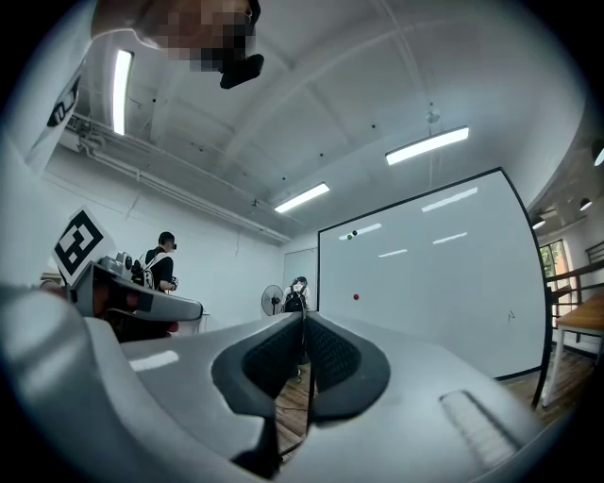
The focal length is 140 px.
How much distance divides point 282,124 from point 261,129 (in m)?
0.380

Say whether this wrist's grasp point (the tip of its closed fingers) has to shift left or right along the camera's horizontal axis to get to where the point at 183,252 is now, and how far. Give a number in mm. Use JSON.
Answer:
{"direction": "left", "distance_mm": 2387}

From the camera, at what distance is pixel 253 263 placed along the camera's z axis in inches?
132.70

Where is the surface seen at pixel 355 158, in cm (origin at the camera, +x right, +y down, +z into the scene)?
(99.5, -155.1, 241.8)

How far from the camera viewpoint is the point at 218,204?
9.311 feet

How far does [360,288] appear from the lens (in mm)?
702

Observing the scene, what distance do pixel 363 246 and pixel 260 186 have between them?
10.708 feet

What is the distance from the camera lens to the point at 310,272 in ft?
10.506

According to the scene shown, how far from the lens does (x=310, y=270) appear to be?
3221 mm

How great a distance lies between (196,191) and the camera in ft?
8.408

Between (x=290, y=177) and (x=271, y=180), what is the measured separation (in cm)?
46.9

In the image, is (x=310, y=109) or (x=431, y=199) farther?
(x=310, y=109)

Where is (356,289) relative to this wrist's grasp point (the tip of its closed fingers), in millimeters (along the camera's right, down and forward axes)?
(291, 211, 609)

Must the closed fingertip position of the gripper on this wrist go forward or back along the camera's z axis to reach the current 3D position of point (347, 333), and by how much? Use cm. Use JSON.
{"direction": "back", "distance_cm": 3.9}

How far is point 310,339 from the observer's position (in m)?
0.094

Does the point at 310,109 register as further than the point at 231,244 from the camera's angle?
No

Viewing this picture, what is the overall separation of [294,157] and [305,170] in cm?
38.4

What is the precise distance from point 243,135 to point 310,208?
2258mm

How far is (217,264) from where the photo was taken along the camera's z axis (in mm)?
2782

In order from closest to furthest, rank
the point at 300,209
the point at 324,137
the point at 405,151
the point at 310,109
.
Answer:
the point at 405,151 → the point at 310,109 → the point at 324,137 → the point at 300,209

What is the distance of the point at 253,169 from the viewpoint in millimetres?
2871

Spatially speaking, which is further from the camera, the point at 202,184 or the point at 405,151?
the point at 202,184

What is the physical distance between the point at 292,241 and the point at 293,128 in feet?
9.000

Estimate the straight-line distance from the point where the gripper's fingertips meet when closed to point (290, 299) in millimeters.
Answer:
1804

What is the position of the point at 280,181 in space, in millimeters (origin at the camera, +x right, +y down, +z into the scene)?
(-532, -1388, 3212)

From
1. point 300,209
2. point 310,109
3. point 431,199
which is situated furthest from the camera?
point 300,209

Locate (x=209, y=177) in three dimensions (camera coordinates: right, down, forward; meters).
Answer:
(-2.094, -1.401, 2.720)
